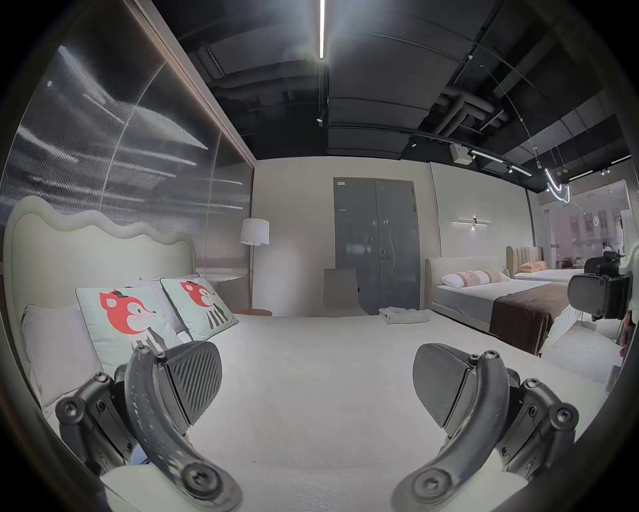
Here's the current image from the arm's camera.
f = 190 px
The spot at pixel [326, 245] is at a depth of 9.7 ft.
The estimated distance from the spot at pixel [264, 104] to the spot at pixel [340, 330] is 12.3 ft.
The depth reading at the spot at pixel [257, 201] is 9.8 ft.
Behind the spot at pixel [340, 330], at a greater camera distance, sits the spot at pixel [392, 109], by 2.5 ft.
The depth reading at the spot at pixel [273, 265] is 9.5 ft.
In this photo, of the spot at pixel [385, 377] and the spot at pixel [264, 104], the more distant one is the spot at pixel [264, 104].
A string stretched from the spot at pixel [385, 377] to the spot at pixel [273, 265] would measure 8.4 ft.
